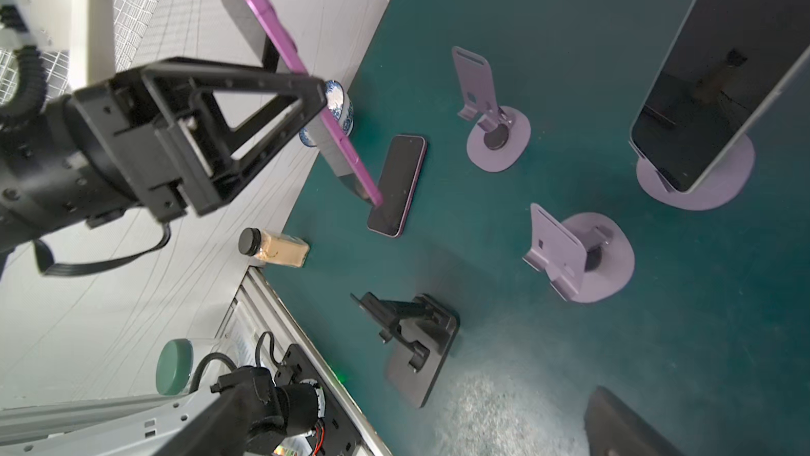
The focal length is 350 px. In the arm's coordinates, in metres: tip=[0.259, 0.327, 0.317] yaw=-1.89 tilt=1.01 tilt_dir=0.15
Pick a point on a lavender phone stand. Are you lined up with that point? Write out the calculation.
Lavender phone stand: pixel (486, 155)
Going straight down, the gripper lands at: (600, 381)
Offset right in the image ≈ -0.089 m
Offset up in the image ≈ 0.255 m
Image right, in the arm's axes = (cos(yaw), sin(yaw)) = (cos(-1.89), sin(-1.89)) = (-0.314, -0.949)
Image up, in the arm's axes = (-sin(yaw), cos(yaw)) = (0.949, -0.314)
Move = offset right × image right + offset up × image up = -0.089 × (-0.314, -0.949) + 0.255 × (0.949, -0.314) = (0.270, 0.004) m
Goal = tip + move = (0.259, 0.327) + (0.270, 0.004) = (0.529, 0.331) m
Distance to move = √(0.270² + 0.004²) = 0.270 m
Lined up (within 0.02 m)? 0.270 ≥ 0.02, so no
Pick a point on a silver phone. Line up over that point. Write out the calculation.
Silver phone: pixel (763, 16)
Going straight down, the gripper lands at: (600, 381)
Offset right in the image ≈ 0.138 m
Offset up in the image ≈ 0.176 m
Image right, in the arm's axes = (cos(yaw), sin(yaw)) = (cos(-1.89), sin(-1.89)) = (-0.314, -0.949)
Image up, in the arm's axes = (-sin(yaw), cos(yaw)) = (0.949, -0.314)
Move = offset right × image right + offset up × image up = 0.138 × (-0.314, -0.949) + 0.176 × (0.949, -0.314) = (0.124, -0.186) m
Goal = tip + move = (0.259, 0.327) + (0.124, -0.186) = (0.383, 0.141) m
Distance to move = √(0.124² + (-0.186)²) = 0.224 m
Lined up already (within 0.02 m)? 0.224 ≥ 0.02, so no
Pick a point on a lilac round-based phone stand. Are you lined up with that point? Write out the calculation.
Lilac round-based phone stand: pixel (725, 180)
Going straight down, the gripper lands at: (600, 381)
Offset right in the image ≈ 0.129 m
Offset up in the image ≈ 0.157 m
Image right, in the arm's axes = (cos(yaw), sin(yaw)) = (cos(-1.89), sin(-1.89)) = (-0.314, -0.949)
Image up, in the arm's axes = (-sin(yaw), cos(yaw)) = (0.949, -0.314)
Move = offset right × image right + offset up × image up = 0.129 × (-0.314, -0.949) + 0.157 × (0.949, -0.314) = (0.108, -0.172) m
Goal = tip + move = (0.259, 0.327) + (0.108, -0.172) = (0.367, 0.155) m
Distance to move = √(0.108² + (-0.172)²) = 0.203 m
Lined up (within 0.02 m)? 0.203 ≥ 0.02, so no
